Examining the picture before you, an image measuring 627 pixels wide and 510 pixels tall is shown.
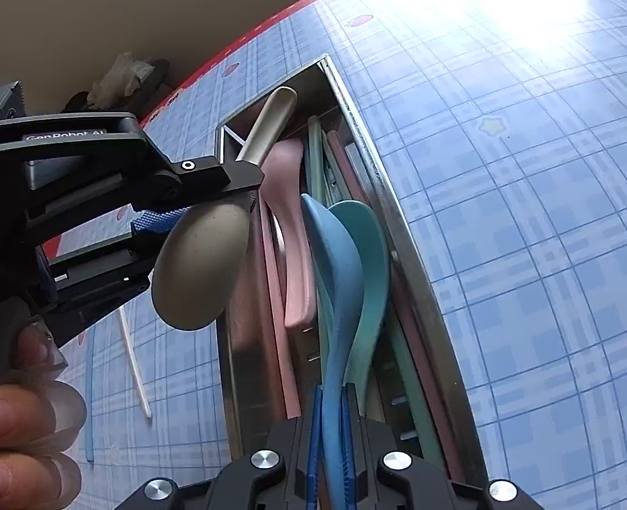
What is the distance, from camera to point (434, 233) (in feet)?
0.525

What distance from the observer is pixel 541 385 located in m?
0.107

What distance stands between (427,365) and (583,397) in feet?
0.229

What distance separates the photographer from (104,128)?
10.1cm

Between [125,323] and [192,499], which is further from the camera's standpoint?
[125,323]

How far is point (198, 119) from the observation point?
14.65 inches

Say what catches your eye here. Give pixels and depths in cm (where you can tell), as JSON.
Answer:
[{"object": "blue spoon", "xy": [339, 290], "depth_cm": 11.4}, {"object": "teal spoon", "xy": [370, 268]}, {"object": "grey spoon", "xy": [202, 268], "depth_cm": 13.3}]

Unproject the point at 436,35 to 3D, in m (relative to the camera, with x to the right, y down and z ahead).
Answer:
(0.093, -0.178, 0.223)

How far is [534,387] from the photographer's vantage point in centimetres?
10.8

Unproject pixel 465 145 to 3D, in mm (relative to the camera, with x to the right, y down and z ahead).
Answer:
(82, -62, 170)

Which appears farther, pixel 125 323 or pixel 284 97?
pixel 125 323

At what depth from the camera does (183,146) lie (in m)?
0.361

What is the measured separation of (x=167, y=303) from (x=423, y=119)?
17.3 centimetres

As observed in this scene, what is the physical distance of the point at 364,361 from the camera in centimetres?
12.4

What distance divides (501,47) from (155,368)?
0.348m

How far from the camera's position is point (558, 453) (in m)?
0.091

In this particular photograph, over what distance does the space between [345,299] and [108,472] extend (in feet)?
0.967

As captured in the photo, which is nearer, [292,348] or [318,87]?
[292,348]
